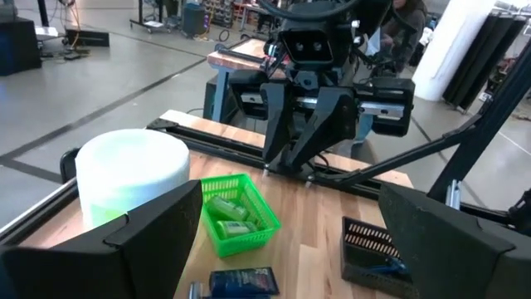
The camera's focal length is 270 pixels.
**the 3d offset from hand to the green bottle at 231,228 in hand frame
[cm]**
left 7 / down 21 / forward 27

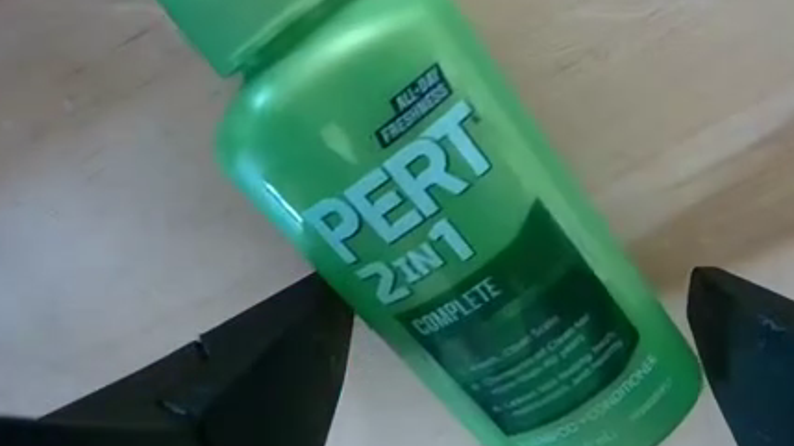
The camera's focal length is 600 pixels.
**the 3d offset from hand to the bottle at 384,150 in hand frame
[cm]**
left 2 / up 4 / back 3

